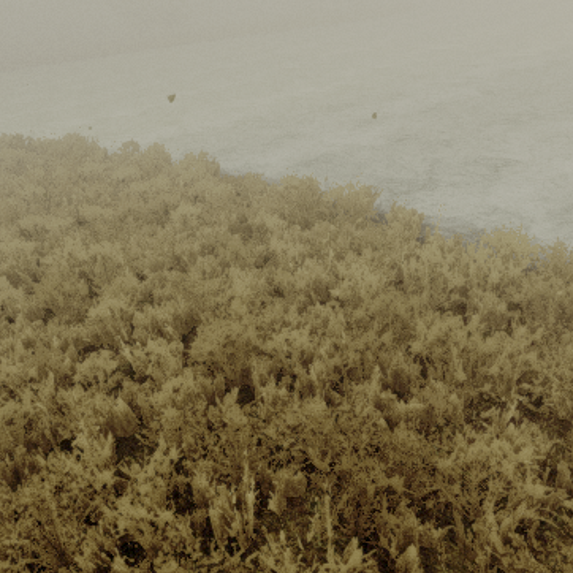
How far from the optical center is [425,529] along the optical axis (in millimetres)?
3421

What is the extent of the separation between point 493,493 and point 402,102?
1368 centimetres

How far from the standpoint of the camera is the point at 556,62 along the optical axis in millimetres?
18132

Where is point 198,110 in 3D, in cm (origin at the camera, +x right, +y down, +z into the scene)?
(-332, -666, 1811)

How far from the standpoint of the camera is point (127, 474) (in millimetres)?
3676

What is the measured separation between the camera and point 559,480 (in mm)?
3674

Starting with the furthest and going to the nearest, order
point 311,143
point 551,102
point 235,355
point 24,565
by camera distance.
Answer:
point 551,102 → point 311,143 → point 235,355 → point 24,565

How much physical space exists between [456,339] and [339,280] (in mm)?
1644

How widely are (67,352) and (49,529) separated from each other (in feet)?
6.69

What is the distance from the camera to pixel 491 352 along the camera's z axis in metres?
4.34

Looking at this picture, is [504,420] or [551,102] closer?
[504,420]

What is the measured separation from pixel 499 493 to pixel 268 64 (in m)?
29.5

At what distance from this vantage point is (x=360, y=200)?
7.23 metres

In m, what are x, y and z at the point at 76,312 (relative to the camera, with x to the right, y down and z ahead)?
(-2.47, 0.29, 5.74)

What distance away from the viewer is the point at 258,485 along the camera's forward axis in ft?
13.0

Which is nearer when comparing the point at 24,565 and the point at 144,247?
the point at 24,565

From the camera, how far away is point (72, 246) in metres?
6.39

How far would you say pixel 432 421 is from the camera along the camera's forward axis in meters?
4.18

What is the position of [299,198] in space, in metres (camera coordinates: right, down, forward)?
(0.17, -1.32, 7.38)

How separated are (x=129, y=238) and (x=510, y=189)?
629 cm

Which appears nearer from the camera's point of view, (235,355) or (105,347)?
(235,355)

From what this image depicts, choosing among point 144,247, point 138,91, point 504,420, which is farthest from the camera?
point 138,91
